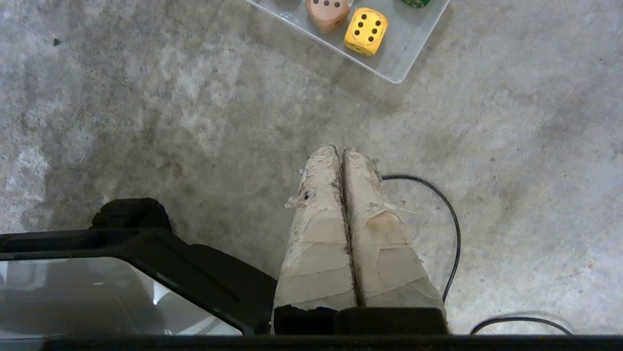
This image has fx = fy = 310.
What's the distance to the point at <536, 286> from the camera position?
The point at <536, 286> sits about 56.0 centimeters away.
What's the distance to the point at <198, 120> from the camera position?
The point at <198, 120> sits about 52.7 centimeters away.
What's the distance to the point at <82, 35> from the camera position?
The point at <82, 35> sits about 50.9 centimeters away.
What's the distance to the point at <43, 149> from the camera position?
The point at <43, 149> sits about 55.5 centimeters away.
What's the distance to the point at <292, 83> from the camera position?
The point at <292, 83> sits about 50.5 centimeters away.
